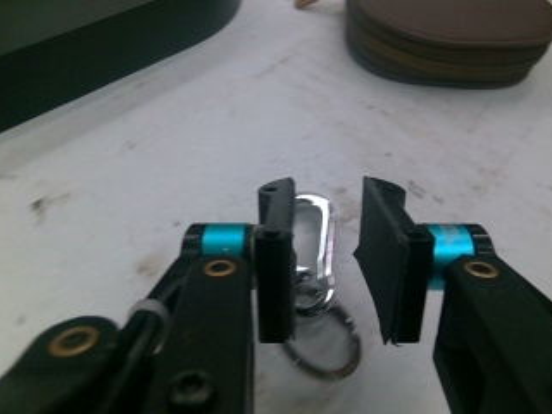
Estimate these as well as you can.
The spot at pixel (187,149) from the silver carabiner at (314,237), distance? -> Close to 7.1 centimetres.
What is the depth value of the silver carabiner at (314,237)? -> Approximately 12.6 centimetres.
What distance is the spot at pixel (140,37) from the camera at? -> Looks like 17.9 centimetres.
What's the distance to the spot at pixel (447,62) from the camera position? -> 17.7 centimetres or so.
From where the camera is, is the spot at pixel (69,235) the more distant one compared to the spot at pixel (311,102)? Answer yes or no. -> No.
